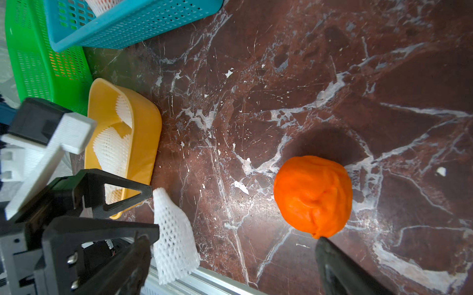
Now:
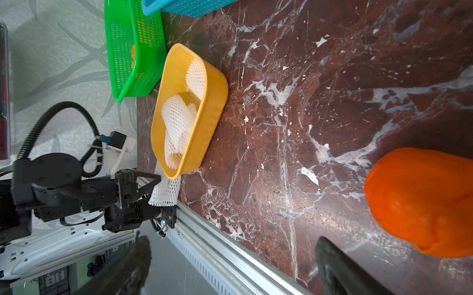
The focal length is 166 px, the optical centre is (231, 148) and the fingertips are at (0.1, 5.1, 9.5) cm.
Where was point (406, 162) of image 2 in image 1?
[290, 171]
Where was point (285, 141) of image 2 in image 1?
[217, 160]
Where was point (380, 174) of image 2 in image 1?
[279, 182]
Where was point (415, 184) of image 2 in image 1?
[295, 188]
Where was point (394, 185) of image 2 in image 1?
[286, 192]
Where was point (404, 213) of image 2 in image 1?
[295, 213]
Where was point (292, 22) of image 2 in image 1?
[204, 56]
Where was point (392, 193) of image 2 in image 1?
[286, 198]
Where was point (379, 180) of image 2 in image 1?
[279, 188]
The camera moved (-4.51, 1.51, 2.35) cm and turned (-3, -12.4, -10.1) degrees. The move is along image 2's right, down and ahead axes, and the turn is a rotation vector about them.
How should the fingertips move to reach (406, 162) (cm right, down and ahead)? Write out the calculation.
Match in image 1: (290, 171)
Lens distortion: small
Without the rotation = (290, 171) rotated by (3, 12.4, 10.1) degrees = (329, 178)
Parallax in x = 329 - 406 = -77 px
Pixels from centre = 329 - 231 = 98 px
Depth = (focal length · move right - pixels from centre · move ahead) / parallax = (166 · (-4.51) - 98 · 2.35) / (-77) = (-748.66 - 230.3) / (-77) = -978.96 / (-77) = 12.7 cm
Right of the camera = (x - centre x) · depth / focal length = (406 - 231) · 12.7 / 166 = 13.4 cm
Down from the camera = (y - centre y) · depth / focal length = (162 - 148) · 12.7 / 166 = 1.1 cm
Offset = (right, down, depth) - fingertips = (13.4, 1.1, 12.7) - (0.1, 5.1, 9.5) = (13.3, -4.0, 3.2) cm
Would the fingertips close on that exact spot? no
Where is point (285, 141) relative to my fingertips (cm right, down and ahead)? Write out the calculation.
Match in image 1: (217, 160)
Lens distortion: small
Without the rotation = (217, 160) rotated by (3, 12.4, 10.1) degrees = (252, 152)
Parallax in x = 252 - 285 = -33 px
Pixels from centre = 252 - 231 = 21 px
Depth = (focal length · move right - pixels from centre · move ahead) / parallax = (166 · (-4.51) - 21 · 2.35) / (-33) = (-748.66 - 49.35) / (-33) = -798.01 / (-33) = 24.2 cm
Right of the camera = (x - centre x) · depth / focal length = (285 - 231) · 24.2 / 166 = 7.9 cm
Down from the camera = (y - centre y) · depth / focal length = (141 - 148) · 24.2 / 166 = -1.0 cm
Offset = (right, down, depth) - fingertips = (7.9, -1.0, 24.2) - (0.1, 5.1, 9.5) = (7.8, -6.1, 14.7) cm
Would the fingertips close on that exact spot? no
